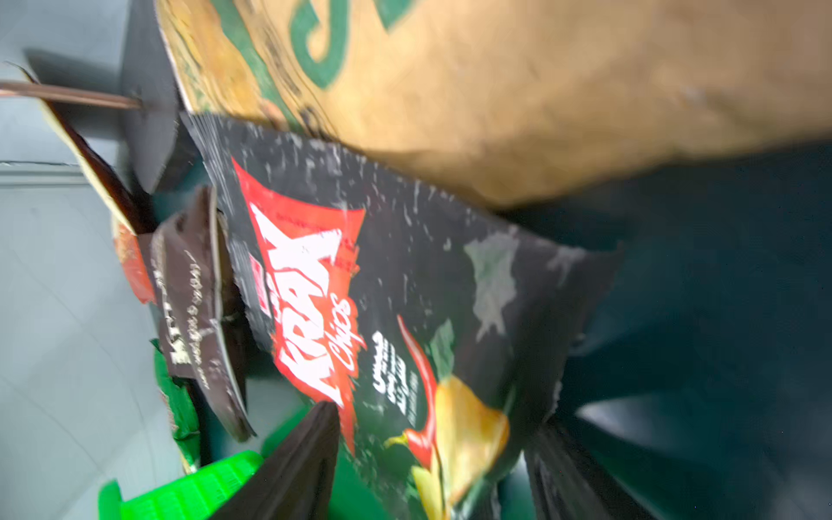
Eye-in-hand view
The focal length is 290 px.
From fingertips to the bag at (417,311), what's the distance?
0.03 m

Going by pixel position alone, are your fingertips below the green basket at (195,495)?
no

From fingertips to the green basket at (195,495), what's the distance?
0.24 m

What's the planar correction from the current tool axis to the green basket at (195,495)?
0.17 m to the left, 0.16 m down

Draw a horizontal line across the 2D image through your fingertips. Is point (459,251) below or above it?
above

